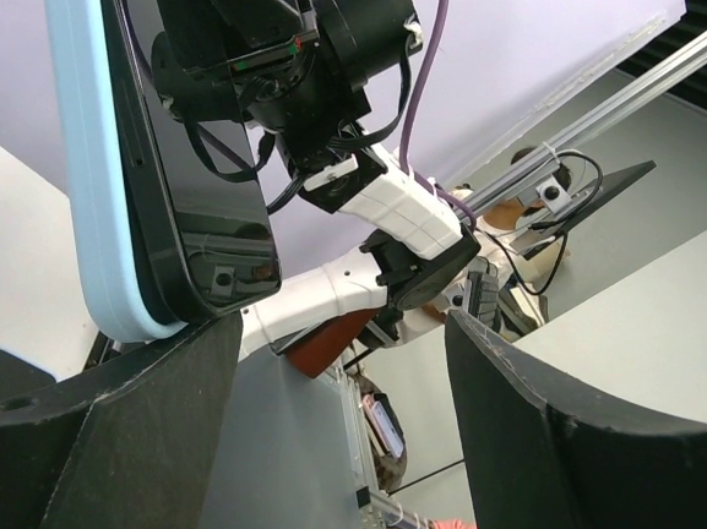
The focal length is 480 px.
What depth would a depth sensor at the camera report for the surface at (490, 101) (centimetres)? Reply in plain English. The picture puts the surface at (490, 101) at a depth of 80.7 centimeters.
How far does the surface at (531, 255) lie from the point of view of this shot (centimetres)? Reply in plain English. Looking through the camera, the surface at (531, 255) is about 67.1 centimeters away.
What distance is the surface at (135, 505) from the camera at (centimetres)? Reply in plain English. The distance from the camera to the surface at (135, 505) is 8.3 centimeters.
